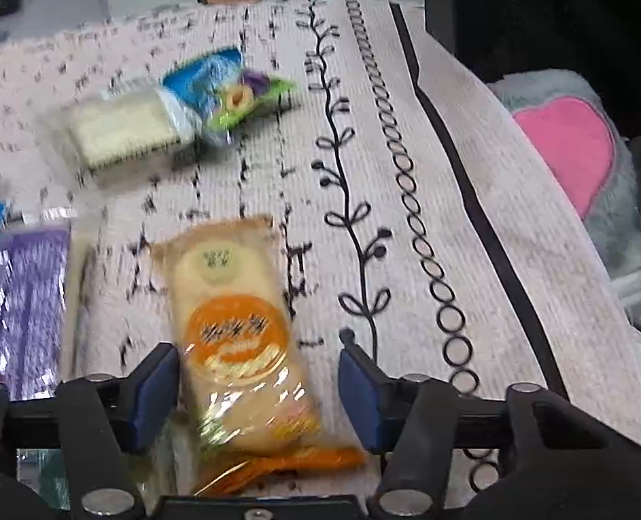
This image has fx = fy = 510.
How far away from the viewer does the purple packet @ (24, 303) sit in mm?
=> The depth is 159 mm.
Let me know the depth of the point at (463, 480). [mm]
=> I'd say 135 mm.
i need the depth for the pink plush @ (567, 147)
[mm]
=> The depth is 183 mm.
